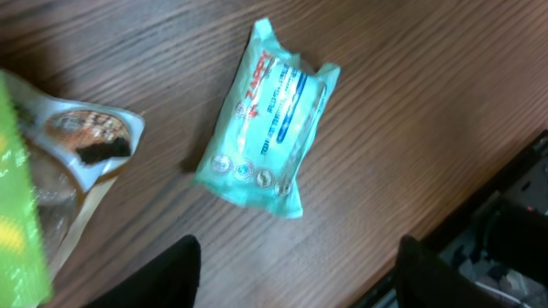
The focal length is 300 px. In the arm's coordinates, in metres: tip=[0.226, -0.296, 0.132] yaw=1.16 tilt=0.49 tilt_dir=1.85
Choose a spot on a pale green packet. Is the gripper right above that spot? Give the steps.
Pale green packet: pixel (278, 96)
Going straight down, the gripper lands at: (227, 172)
Offset right in the image: about 0.031 m
Offset up in the image: about 0.051 m
Image right, in the arm's axes = (cos(yaw), sin(yaw)) = (cos(1.16), sin(1.16)) = (0.399, 0.917)
Image up, in the arm's axes = (-sin(yaw), cos(yaw)) = (-0.917, 0.399)
Move = offset right * image right + offset up * image up = 0.031 * (0.399, 0.917) + 0.051 * (-0.917, 0.399) = (-0.034, 0.049) m
New position = tip + move = (0.226, -0.296) + (-0.034, 0.049) = (0.192, -0.247) m
Distance to move = sqrt((-0.034)^2 + 0.049^2) = 0.060 m
Lined up (within 0.02 m)? 0.060 >= 0.02, so no
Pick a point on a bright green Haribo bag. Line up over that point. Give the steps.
Bright green Haribo bag: pixel (25, 283)
Going straight down, the gripper lands at: (227, 172)
Offset right in the image: about -0.093 m
Offset up in the image: about -0.026 m
Image right, in the arm's axes = (cos(yaw), sin(yaw)) = (cos(1.16), sin(1.16)) = (0.399, 0.917)
Image up, in the arm's axes = (-sin(yaw), cos(yaw)) = (-0.917, 0.399)
Move = offset right * image right + offset up * image up = -0.093 * (0.399, 0.917) + (-0.026) * (-0.917, 0.399) = (-0.013, -0.096) m
New position = tip + move = (0.226, -0.296) + (-0.013, -0.096) = (0.213, -0.392) m
Distance to move = sqrt((-0.013)^2 + (-0.096)^2) = 0.097 m
Lined up before moving (within 0.02 m)? 0.097 >= 0.02, so no
